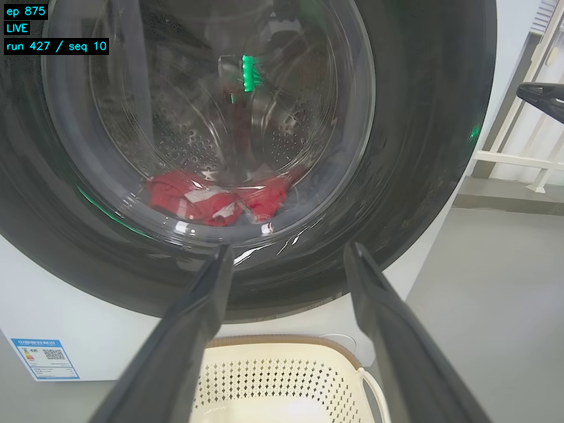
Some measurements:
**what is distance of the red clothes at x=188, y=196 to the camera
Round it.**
36 cm

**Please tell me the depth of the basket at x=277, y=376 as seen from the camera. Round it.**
46 cm

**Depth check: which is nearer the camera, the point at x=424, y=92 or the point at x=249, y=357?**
the point at x=424, y=92

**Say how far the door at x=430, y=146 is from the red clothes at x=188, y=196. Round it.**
28 cm

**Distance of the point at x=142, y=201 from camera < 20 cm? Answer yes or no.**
no

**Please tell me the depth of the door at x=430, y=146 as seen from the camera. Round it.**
25 cm

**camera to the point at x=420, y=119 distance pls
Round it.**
24 cm

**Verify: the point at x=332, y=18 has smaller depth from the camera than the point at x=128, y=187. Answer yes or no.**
yes

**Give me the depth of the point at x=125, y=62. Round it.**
28 cm

